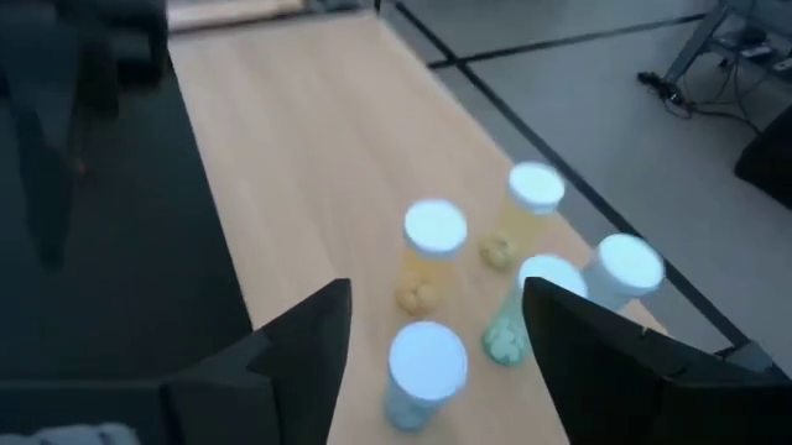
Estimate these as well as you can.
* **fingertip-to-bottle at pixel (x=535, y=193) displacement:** 5.3 centimeters to the right / 0.4 centimeters up / 8.4 centimeters forward
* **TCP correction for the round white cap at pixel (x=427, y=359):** 0.1 centimeters to the left / 3.2 centimeters down
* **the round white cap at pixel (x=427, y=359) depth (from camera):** 13.2 centimeters
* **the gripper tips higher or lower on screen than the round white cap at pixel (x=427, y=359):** higher
